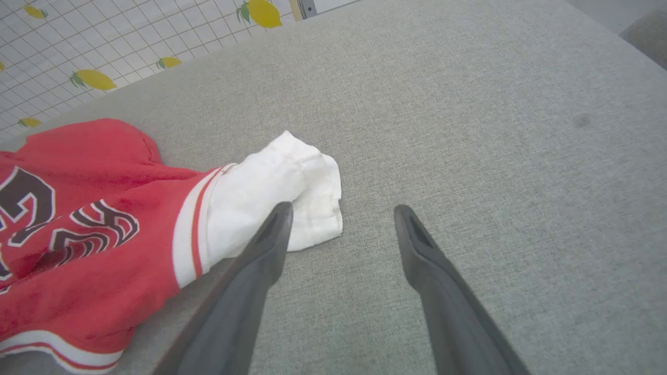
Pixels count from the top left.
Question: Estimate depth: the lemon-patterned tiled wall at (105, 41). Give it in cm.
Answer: 71.1 cm

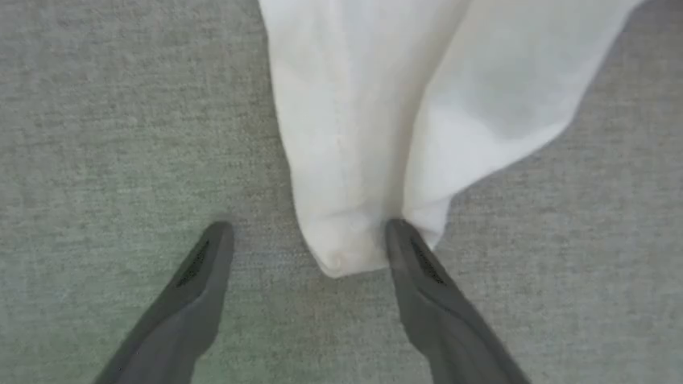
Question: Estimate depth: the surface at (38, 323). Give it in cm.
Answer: 9.2 cm

